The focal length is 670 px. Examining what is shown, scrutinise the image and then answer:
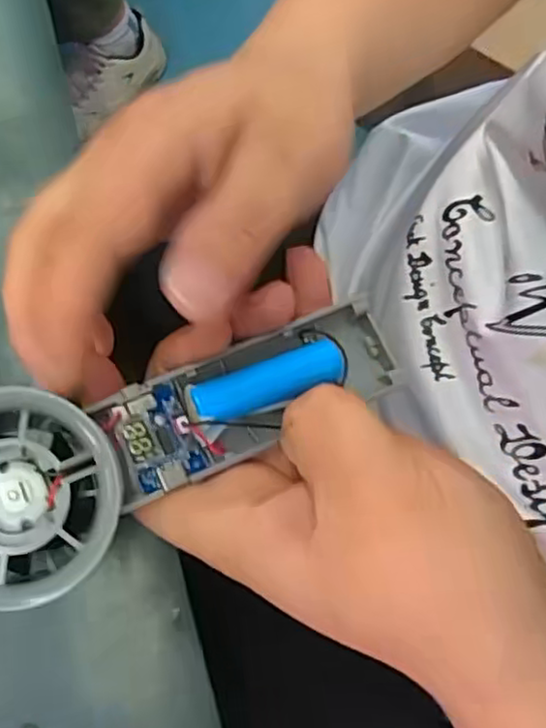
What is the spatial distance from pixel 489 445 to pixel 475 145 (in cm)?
13.9

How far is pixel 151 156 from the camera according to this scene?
18.4cm

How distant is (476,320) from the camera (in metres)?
0.312

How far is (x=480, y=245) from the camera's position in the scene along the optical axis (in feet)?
1.065

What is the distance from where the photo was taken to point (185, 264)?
18.0 centimetres

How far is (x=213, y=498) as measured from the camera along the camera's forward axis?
0.639 feet

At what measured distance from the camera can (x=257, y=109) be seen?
0.645 feet

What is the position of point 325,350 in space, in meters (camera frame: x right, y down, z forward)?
(0.013, -0.004, 0.218)

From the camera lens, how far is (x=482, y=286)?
0.317 metres

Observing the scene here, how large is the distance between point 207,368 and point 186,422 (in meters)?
0.020

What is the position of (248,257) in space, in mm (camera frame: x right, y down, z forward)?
(-9, -30, 186)

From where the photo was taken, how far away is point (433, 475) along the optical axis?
7.23 inches

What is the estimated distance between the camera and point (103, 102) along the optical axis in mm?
1117

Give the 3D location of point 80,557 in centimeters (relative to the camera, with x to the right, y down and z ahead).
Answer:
(-5.1, 5.0, 16.8)

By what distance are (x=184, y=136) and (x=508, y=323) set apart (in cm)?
16.5
